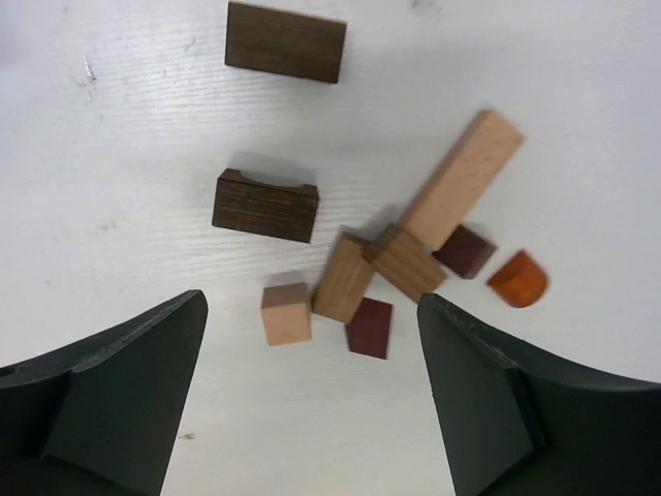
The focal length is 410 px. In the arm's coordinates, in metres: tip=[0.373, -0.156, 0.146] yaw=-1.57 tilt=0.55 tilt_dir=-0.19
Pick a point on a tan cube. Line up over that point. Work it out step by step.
Tan cube: pixel (285, 304)
Spot straight below the gripper: (299, 226)
Error right in the picture: about -0.010 m
Error up in the picture: about -0.053 m
Picture right, in the arm's axes = (cos(yaw), sin(yaw)) = (cos(-1.57), sin(-1.57)) = (0.001, -1.000)
Picture up, in the arm's axes = (-sin(yaw), cos(yaw)) = (1.000, 0.001)
Move = error right * picture right + error up * picture up = -0.010 * (0.001, -1.000) + (-0.053) * (1.000, 0.001) = (-0.053, 0.010) m
Goal = tip + move = (0.373, -0.156) + (-0.053, 0.010) = (0.320, -0.146) m
Distance to move = sqrt((-0.053)^2 + 0.010^2) = 0.054 m
Already lined up (within 0.02 m)? 0.054 >= 0.02, so no
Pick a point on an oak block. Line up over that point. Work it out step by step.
Oak block: pixel (249, 206)
Spot straight below the gripper: (299, 226)
Error right in the picture: about -0.028 m
Error up in the picture: about 0.013 m
Picture right, in the arm's axes = (cos(yaw), sin(yaw)) = (cos(-1.57), sin(-1.57)) = (0.001, -1.000)
Picture up, in the arm's axes = (-sin(yaw), cos(yaw)) = (1.000, 0.001)
Move = error right * picture right + error up * picture up = -0.028 * (0.001, -1.000) + 0.013 * (1.000, 0.001) = (0.013, 0.028) m
Goal = tip + move = (0.373, -0.156) + (0.013, 0.028) = (0.386, -0.128) m
Distance to move = sqrt(0.013^2 + 0.028^2) = 0.031 m
Already lined up (within 0.02 m)? 0.031 >= 0.02, so no
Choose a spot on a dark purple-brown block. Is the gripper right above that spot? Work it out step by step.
Dark purple-brown block: pixel (368, 330)
Spot straight below the gripper: (299, 226)
Error right in the picture: about 0.048 m
Error up in the picture: about -0.082 m
Picture right, in the arm's axes = (cos(yaw), sin(yaw)) = (cos(-1.57), sin(-1.57)) = (0.001, -1.000)
Picture up, in the arm's axes = (-sin(yaw), cos(yaw)) = (1.000, 0.001)
Move = error right * picture right + error up * picture up = 0.048 * (0.001, -1.000) + (-0.082) * (1.000, 0.001) = (-0.082, -0.048) m
Goal = tip + move = (0.373, -0.156) + (-0.082, -0.048) = (0.291, -0.204) m
Distance to move = sqrt((-0.082)^2 + (-0.048)^2) = 0.095 m
Lined up (within 0.02 m)? 0.095 >= 0.02, so no
